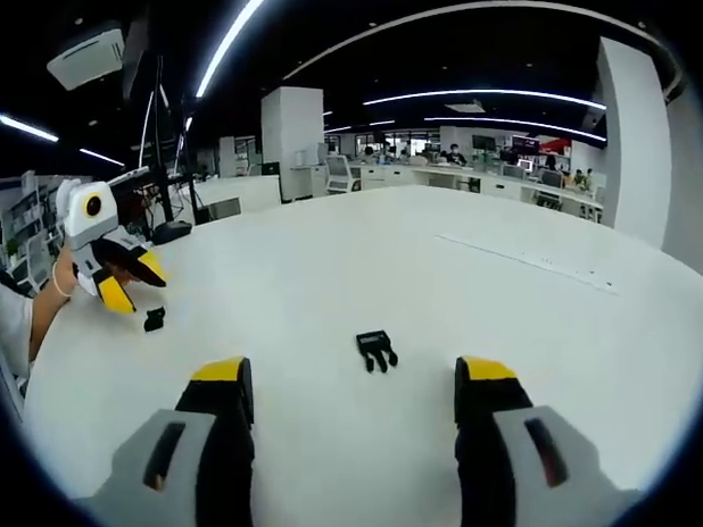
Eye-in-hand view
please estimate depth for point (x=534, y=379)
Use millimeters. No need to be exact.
100 mm.
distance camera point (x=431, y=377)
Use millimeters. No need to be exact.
118 mm.
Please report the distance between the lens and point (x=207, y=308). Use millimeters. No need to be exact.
184 mm.
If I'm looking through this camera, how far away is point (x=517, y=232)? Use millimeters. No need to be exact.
352 mm.
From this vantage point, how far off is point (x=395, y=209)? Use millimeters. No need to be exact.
505 mm.
